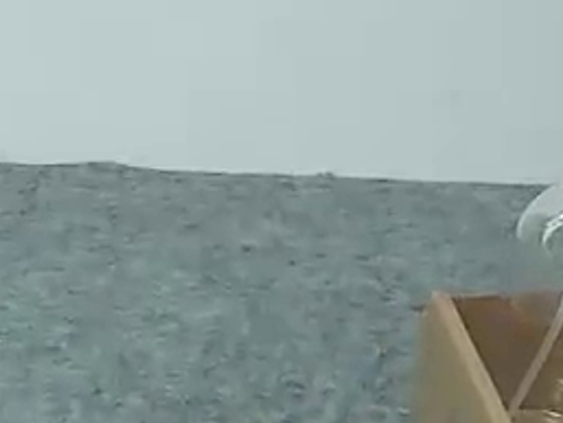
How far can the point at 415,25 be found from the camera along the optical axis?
546 mm

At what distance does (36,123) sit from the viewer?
0.58 meters

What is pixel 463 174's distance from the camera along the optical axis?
0.60 metres

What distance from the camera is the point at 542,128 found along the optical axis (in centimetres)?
58.1

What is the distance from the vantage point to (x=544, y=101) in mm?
572

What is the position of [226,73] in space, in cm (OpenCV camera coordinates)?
(-3.1, -7.6, 56.4)

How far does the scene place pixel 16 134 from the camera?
0.59 meters

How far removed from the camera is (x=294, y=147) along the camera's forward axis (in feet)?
1.93

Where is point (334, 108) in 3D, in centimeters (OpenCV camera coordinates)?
(2.9, -5.7, 57.6)

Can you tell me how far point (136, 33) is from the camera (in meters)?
0.55

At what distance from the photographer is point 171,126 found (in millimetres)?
582
